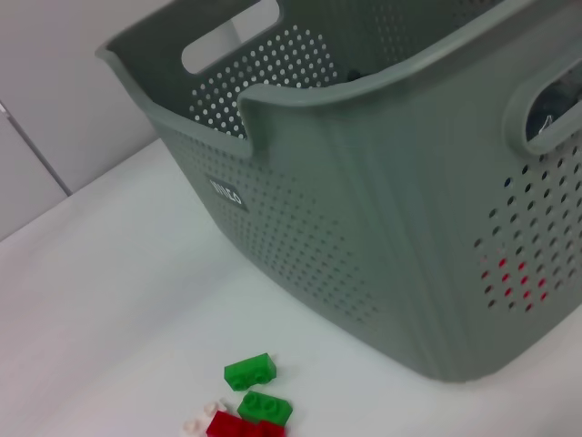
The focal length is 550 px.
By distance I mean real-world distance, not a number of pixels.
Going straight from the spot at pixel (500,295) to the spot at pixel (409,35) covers 31.4 cm.
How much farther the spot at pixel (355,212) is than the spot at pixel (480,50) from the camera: 4.6 cm.
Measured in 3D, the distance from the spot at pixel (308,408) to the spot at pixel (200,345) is 11.7 cm.
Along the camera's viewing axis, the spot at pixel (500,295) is 27.3 cm out.
